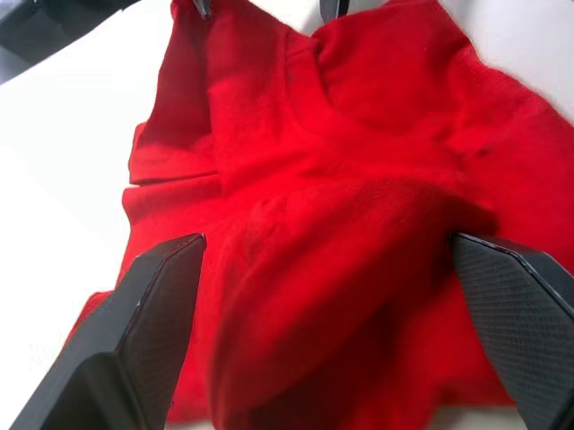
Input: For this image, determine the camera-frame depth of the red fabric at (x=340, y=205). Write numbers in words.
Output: Ninety-two millimetres.
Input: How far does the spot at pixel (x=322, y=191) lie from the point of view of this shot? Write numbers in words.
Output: Ninety-eight millimetres.
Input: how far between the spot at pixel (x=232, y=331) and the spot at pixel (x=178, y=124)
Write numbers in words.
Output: One hundred forty-five millimetres.
